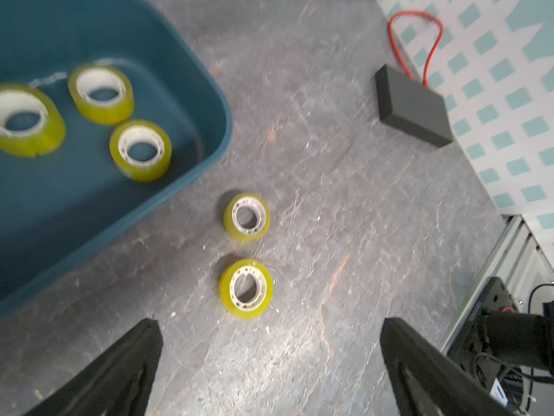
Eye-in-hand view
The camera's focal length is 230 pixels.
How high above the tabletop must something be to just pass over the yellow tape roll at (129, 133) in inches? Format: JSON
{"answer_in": 0.8}
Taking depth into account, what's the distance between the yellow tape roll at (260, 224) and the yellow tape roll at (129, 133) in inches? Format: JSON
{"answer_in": 5.6}
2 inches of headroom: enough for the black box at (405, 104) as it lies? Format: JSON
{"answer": true}
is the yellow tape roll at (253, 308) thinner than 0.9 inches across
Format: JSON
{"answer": false}
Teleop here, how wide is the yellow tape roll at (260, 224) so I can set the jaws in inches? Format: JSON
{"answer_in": 1.9}
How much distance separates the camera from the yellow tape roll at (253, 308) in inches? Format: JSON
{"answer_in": 8.2}
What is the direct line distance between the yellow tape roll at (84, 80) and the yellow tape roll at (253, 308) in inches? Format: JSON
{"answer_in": 9.4}
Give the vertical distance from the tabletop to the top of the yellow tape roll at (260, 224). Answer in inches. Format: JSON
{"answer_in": 0.7}
